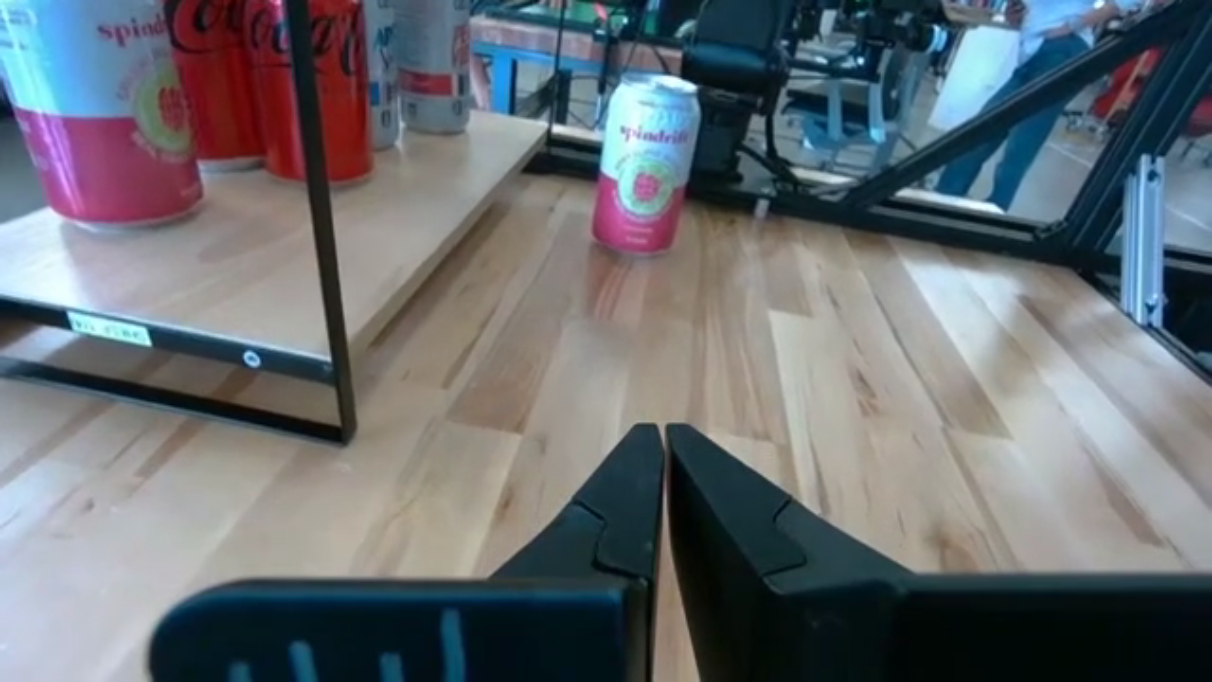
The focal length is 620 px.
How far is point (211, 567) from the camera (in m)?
0.209
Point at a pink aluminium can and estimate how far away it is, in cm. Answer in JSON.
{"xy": [650, 135], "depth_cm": 41.6}
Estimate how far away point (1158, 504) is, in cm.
31.4
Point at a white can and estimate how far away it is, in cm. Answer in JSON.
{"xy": [427, 97], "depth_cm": 49.2}
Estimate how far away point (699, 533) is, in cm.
8.1
